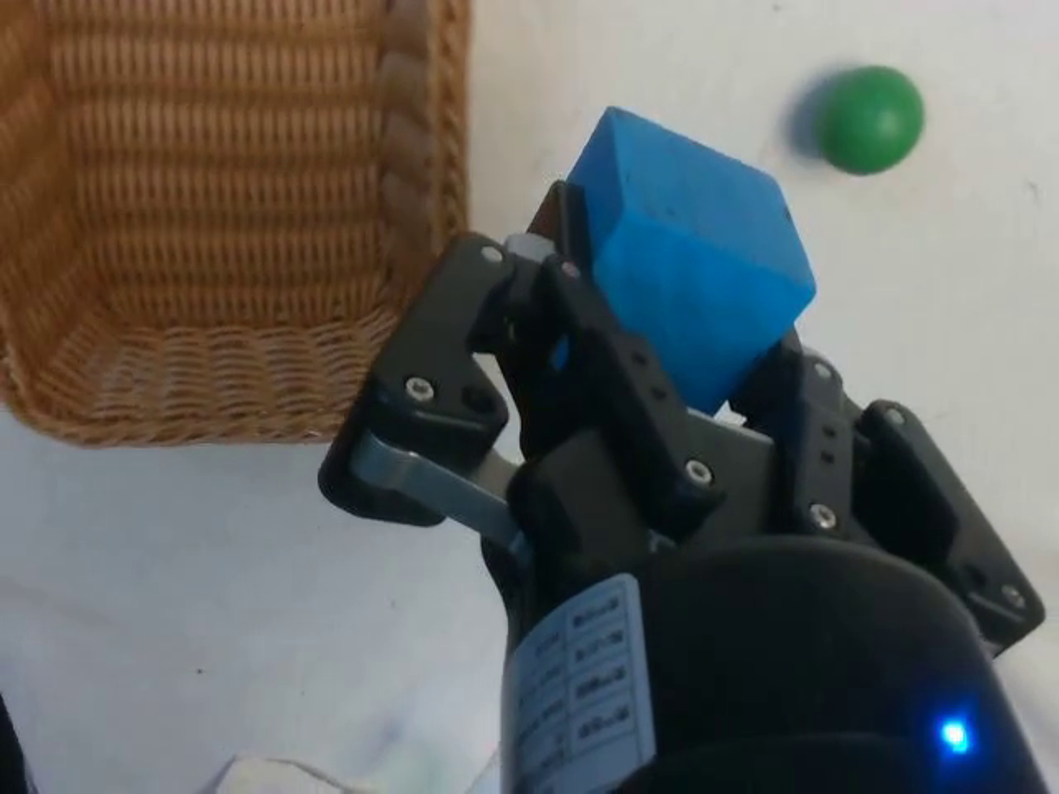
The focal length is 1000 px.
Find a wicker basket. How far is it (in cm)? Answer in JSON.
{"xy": [215, 364], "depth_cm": 45.4}
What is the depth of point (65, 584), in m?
0.571
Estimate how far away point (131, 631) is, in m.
0.598
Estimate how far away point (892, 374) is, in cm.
52.5
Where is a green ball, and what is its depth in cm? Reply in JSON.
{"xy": [867, 118], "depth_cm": 40.0}
